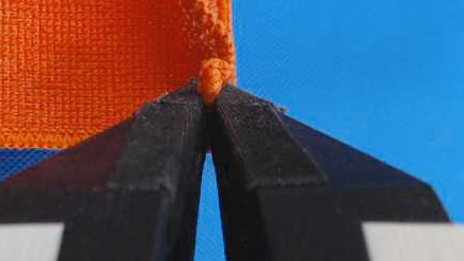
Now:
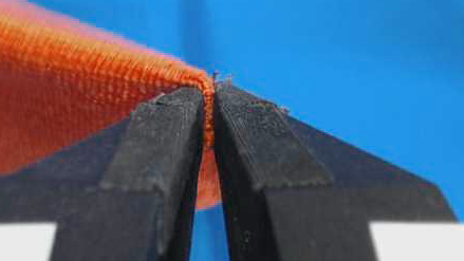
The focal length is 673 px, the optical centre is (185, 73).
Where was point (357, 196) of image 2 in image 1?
on the gripper
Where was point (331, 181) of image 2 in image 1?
on the gripper
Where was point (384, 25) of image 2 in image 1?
out of view
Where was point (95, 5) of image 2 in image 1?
out of view
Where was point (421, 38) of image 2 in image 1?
out of view
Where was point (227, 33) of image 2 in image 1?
out of view
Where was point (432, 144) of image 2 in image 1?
out of view
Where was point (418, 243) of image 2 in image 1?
on the gripper
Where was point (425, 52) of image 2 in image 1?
out of view
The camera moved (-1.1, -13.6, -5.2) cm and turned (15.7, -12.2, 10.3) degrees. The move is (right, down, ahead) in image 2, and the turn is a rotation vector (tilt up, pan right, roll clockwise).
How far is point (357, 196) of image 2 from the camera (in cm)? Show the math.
Match in image 1: it moves with the camera, so can't triangulate
Estimated depth ≈ 7.6 cm
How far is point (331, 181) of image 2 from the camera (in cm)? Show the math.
Match in image 1: it moves with the camera, so can't triangulate
Estimated depth ≈ 8.1 cm
